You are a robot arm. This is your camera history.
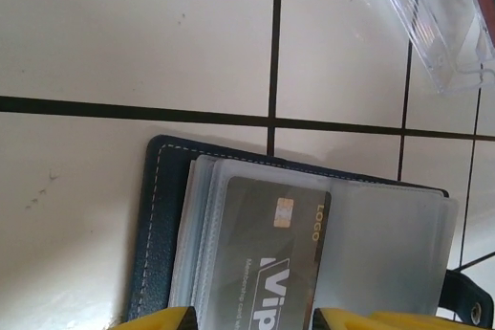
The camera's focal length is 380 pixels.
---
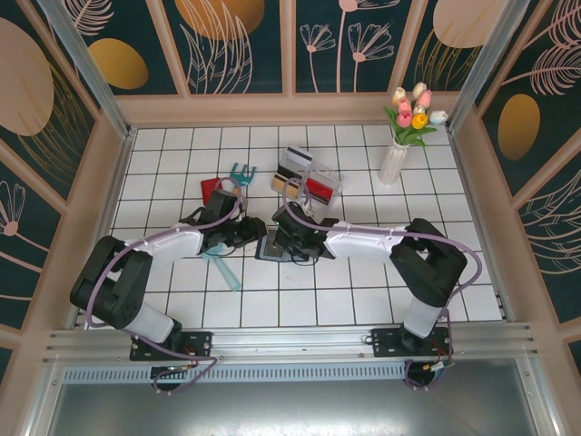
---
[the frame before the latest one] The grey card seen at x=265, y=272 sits 0.05 m from the gripper's fingertips.
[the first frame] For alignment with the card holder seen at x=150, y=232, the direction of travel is left.
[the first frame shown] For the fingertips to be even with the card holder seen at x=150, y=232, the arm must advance 0.03 m.
